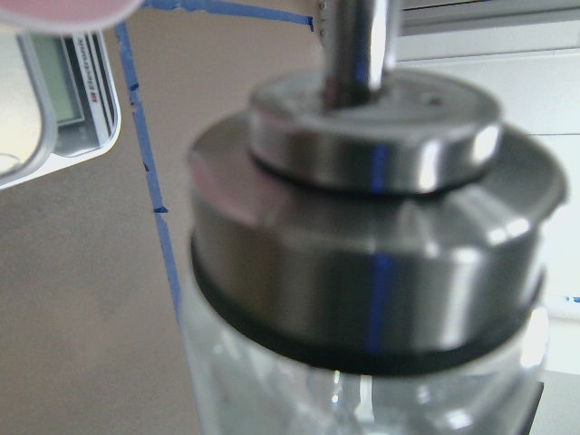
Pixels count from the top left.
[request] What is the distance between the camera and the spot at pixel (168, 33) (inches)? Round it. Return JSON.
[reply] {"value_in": 11}
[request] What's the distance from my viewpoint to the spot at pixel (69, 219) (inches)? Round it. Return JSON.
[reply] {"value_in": 8}
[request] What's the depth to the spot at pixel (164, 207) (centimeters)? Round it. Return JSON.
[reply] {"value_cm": 28}
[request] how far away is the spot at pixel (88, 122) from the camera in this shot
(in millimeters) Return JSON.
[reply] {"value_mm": 192}
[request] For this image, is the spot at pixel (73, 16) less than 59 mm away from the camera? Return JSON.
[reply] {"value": false}
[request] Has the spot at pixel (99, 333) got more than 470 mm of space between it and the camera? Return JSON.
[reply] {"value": false}
